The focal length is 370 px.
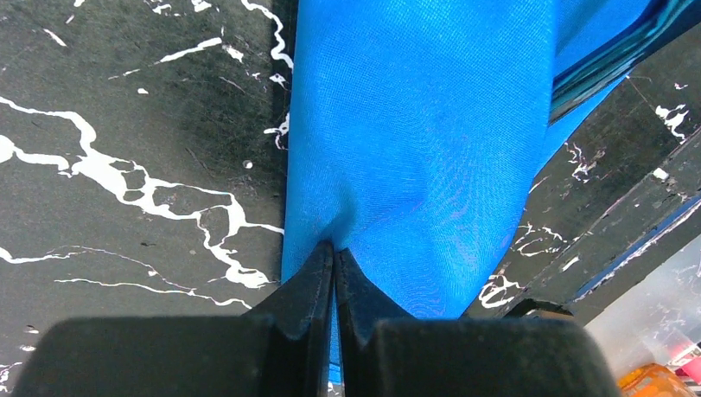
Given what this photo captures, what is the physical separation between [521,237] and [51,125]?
8.59 inches

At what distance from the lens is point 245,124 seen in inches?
4.72

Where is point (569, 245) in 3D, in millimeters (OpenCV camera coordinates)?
(138, 30, 238)

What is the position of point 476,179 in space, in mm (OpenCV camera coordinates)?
(46, -7, 137)

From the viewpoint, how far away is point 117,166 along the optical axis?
0.115 m

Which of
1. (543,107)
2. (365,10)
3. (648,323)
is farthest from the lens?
(648,323)

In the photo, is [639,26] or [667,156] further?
[667,156]

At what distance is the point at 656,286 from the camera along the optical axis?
33.7cm

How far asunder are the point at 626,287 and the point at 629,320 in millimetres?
93

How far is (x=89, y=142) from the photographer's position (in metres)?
0.107

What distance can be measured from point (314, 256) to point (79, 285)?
93 millimetres

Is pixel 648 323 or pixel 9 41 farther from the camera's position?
pixel 648 323

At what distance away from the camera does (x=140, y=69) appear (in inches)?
3.96

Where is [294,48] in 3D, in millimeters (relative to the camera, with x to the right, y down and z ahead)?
(-17, -44, 111)

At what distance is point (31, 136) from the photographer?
3.99 inches

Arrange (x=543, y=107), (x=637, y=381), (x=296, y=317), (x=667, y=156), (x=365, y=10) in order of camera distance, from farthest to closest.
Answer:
(x=637, y=381) → (x=667, y=156) → (x=543, y=107) → (x=365, y=10) → (x=296, y=317)

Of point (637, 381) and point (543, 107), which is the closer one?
point (543, 107)

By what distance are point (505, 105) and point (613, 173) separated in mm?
124

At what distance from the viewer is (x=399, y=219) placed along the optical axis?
142mm

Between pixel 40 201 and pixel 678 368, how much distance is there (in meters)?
0.829

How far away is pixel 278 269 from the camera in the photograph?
0.166 meters

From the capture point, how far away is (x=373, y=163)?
4.97 inches
